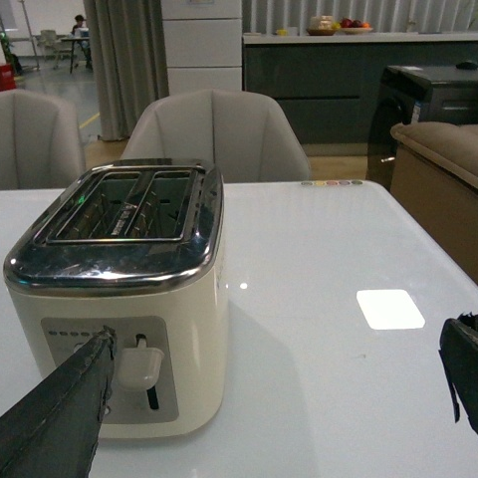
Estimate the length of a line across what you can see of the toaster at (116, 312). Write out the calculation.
Actual size ≈ 26.9 cm
Edge pixels: (111, 164), (121, 437)
Size in pixels = sqrt((121 - 111)^2 + (437 - 164)^2) = 273 px
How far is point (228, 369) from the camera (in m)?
0.427
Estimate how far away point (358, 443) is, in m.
0.352
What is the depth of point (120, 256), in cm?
26.8
